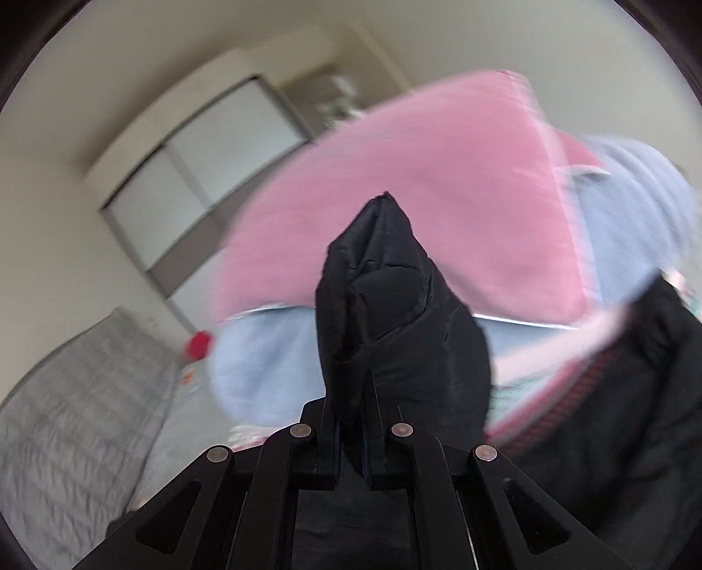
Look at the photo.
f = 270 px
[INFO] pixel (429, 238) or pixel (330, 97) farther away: pixel (330, 97)
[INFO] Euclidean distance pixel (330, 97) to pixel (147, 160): 1.57 metres
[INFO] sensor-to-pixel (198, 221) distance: 1.76 metres
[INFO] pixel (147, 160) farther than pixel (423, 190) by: 1.21 metres
